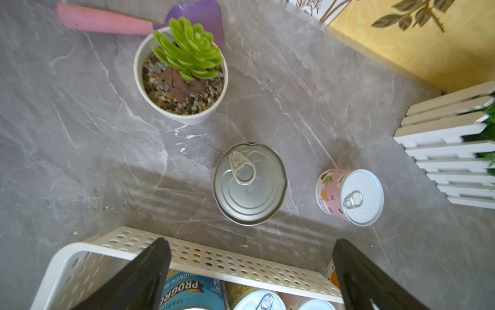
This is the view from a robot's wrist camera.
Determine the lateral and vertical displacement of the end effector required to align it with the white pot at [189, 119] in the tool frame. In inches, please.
left 2.5 and up 1.2
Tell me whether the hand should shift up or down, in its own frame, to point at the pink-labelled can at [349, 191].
down
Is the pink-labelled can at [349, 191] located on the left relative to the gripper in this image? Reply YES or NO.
NO
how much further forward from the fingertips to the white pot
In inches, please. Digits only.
4.6
